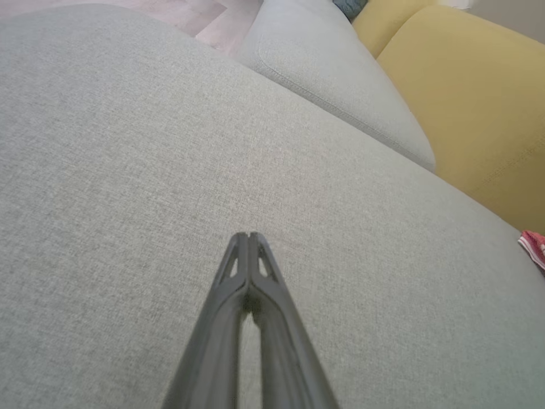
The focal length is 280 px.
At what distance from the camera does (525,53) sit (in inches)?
29.82

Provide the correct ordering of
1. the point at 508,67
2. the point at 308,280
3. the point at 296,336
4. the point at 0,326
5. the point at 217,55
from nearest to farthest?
the point at 296,336 → the point at 0,326 → the point at 308,280 → the point at 217,55 → the point at 508,67

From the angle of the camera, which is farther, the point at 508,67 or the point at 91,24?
the point at 508,67

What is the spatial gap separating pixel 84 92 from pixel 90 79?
22 millimetres

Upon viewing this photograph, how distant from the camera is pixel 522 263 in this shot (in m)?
0.419

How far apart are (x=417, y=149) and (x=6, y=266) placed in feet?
2.591

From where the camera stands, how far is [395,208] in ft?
1.045

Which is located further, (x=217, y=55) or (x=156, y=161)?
(x=217, y=55)

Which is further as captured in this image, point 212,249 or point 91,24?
point 91,24

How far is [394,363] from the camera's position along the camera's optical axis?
19.5 cm

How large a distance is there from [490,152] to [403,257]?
60.7cm

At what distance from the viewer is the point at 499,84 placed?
2.490 feet

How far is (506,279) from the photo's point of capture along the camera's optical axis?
0.349 metres

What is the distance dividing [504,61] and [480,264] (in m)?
0.747

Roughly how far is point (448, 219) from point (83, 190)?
0.401 m

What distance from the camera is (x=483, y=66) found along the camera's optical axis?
33.11 inches

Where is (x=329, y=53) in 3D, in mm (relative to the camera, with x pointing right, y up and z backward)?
(151, 405, -772)

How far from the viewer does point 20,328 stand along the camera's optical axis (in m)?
0.108

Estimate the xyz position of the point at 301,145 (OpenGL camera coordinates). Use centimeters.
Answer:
(3.1, 6.4, -30.7)

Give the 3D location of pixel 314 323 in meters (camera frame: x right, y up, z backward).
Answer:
(0.027, -0.078, -0.181)

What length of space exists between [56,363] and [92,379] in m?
0.017

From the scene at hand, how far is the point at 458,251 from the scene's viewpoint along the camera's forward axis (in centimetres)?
32.7

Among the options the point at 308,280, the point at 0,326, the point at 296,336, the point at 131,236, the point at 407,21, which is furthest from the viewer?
the point at 407,21
